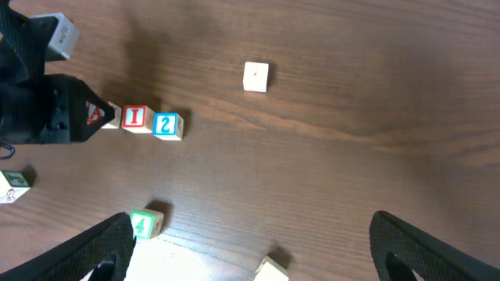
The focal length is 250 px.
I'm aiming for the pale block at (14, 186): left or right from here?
left

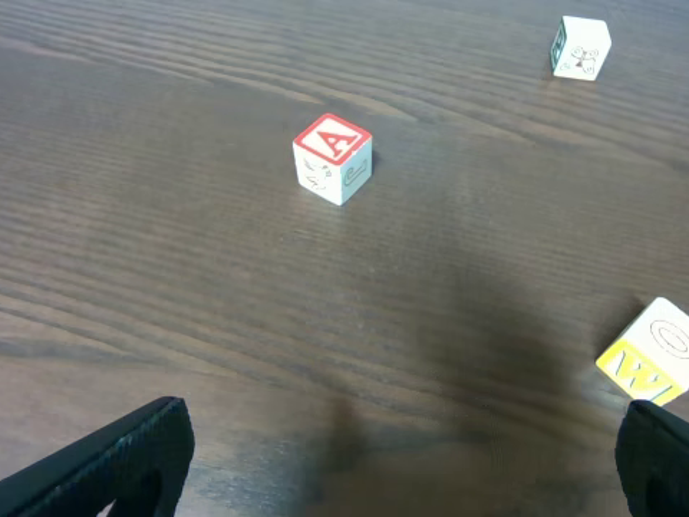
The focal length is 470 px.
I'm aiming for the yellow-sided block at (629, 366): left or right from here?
right

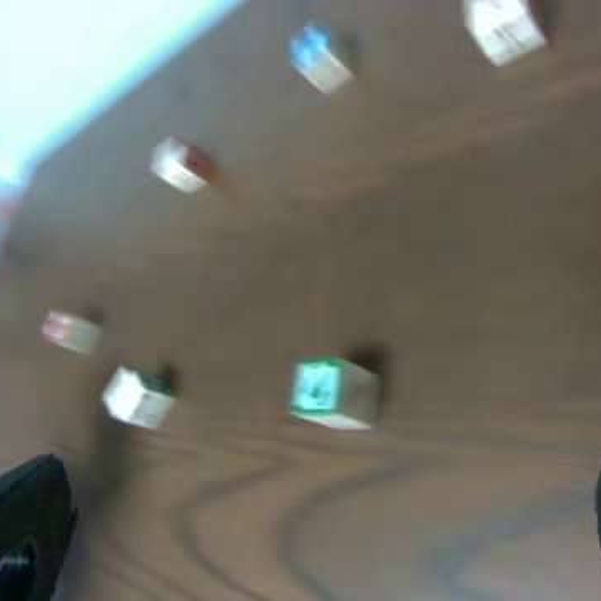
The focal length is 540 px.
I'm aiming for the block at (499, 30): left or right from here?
right

